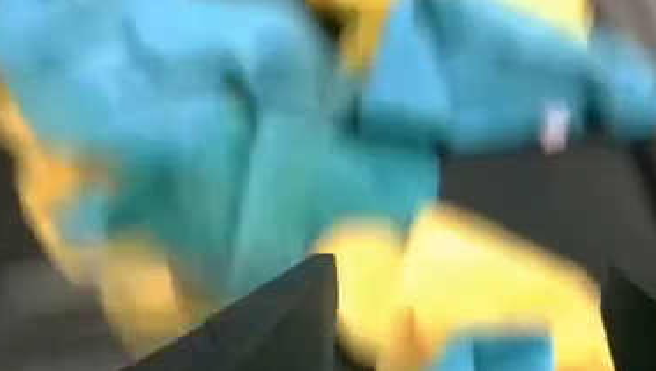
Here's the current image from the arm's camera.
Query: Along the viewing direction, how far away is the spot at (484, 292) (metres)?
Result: From where the picture was taken, the spot at (484, 292) is about 0.328 metres away.
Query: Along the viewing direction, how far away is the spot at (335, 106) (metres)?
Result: From where the picture was taken, the spot at (335, 106) is about 0.411 metres away.
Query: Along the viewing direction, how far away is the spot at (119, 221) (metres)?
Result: From where the picture was taken, the spot at (119, 221) is about 0.318 metres away.
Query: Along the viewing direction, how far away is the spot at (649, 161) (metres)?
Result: From where the picture was taken, the spot at (649, 161) is about 0.451 metres away.
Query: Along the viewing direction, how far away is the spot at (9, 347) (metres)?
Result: From where the picture was taken, the spot at (9, 347) is about 0.325 metres away.
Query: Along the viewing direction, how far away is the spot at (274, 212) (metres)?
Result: From where the picture was taken, the spot at (274, 212) is about 0.339 metres away.
